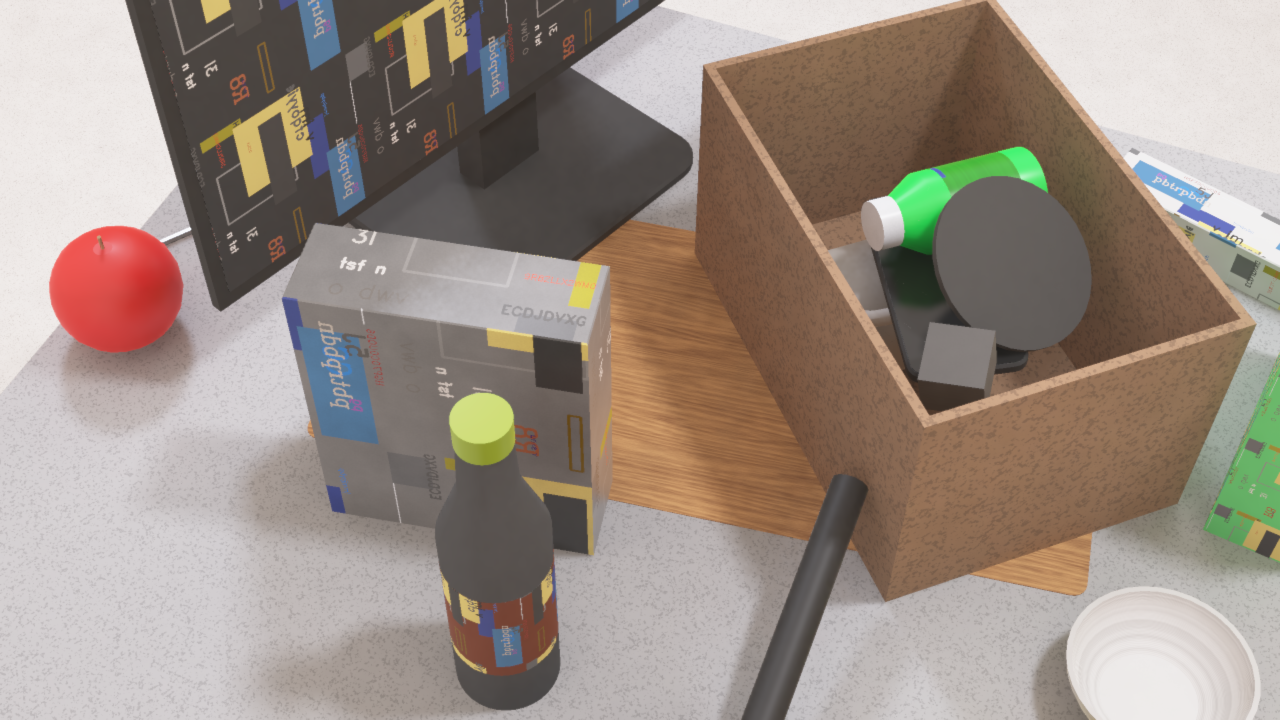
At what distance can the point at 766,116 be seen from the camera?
108.9 cm

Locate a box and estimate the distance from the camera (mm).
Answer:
(440, 347), 888 mm

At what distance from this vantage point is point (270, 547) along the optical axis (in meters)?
1.019

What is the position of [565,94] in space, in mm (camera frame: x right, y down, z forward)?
(-56, -198, 1262)

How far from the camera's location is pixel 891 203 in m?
0.987

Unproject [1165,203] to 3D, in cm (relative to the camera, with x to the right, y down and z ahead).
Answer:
(35.9, -10.7, 115.6)

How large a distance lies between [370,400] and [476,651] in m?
0.151

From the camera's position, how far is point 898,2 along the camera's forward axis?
8.499 feet

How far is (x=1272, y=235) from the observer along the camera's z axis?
3.731 ft

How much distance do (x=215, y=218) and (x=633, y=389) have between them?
0.286 meters

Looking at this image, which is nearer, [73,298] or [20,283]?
[73,298]

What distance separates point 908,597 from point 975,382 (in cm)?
15.6

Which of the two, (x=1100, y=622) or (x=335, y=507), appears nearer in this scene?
(x=1100, y=622)

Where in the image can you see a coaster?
(1012, 263)

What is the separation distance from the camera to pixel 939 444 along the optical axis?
34.74 inches

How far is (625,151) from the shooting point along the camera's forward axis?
4.014ft

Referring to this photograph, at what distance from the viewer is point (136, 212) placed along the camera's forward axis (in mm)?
2297

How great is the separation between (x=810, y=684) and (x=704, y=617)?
0.242 ft

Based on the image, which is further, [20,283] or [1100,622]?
[20,283]
